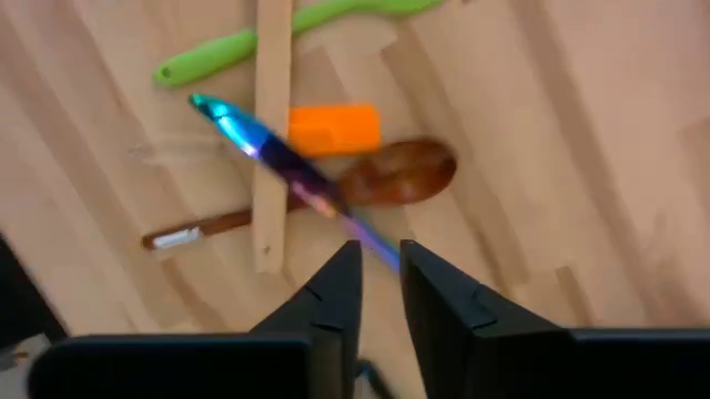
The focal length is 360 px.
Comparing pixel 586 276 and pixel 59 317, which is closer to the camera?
pixel 586 276

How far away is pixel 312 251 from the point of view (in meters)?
0.250

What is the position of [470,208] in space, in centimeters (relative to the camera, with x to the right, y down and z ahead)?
(7.7, 0.8, 23.7)

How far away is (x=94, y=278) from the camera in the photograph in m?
0.266

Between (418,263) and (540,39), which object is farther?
(540,39)

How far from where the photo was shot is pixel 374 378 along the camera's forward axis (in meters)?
0.259

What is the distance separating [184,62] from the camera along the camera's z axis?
0.225 meters

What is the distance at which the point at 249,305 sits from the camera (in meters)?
0.261

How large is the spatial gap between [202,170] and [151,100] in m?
0.056

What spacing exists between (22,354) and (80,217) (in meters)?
0.130

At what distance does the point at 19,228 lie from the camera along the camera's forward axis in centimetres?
26.3

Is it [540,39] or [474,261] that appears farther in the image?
[474,261]

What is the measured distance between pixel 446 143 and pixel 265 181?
0.394 feet

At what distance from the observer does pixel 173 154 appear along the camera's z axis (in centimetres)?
24.4

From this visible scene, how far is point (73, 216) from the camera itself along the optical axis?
0.258m

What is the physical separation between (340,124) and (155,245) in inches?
6.22

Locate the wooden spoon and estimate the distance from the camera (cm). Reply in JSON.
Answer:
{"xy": [394, 177], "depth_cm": 22.4}

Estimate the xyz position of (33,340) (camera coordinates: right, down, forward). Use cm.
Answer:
(-24.9, 11.3, 28.0)
